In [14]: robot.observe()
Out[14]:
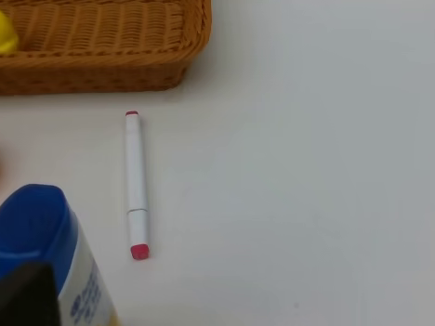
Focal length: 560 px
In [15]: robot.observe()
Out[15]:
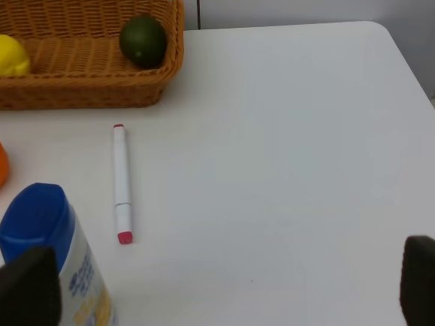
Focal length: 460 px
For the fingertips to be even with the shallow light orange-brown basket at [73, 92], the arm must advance 398 millimetres.
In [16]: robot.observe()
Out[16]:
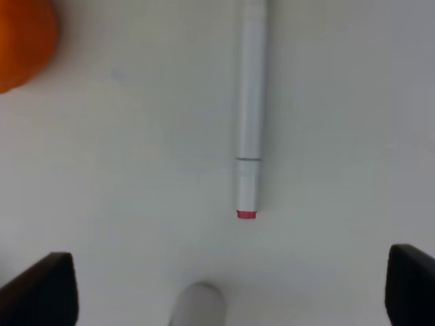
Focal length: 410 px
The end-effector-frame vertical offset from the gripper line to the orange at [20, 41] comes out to 50 millimetres up.
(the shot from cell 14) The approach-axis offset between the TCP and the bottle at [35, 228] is 119 millimetres.
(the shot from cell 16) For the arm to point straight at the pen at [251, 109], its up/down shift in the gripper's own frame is 8 millimetres up.
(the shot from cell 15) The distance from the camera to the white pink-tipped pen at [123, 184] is 450 millimetres.
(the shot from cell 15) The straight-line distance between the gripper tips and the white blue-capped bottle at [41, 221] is 163 millimetres.
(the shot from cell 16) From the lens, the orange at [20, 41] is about 207 millimetres away.
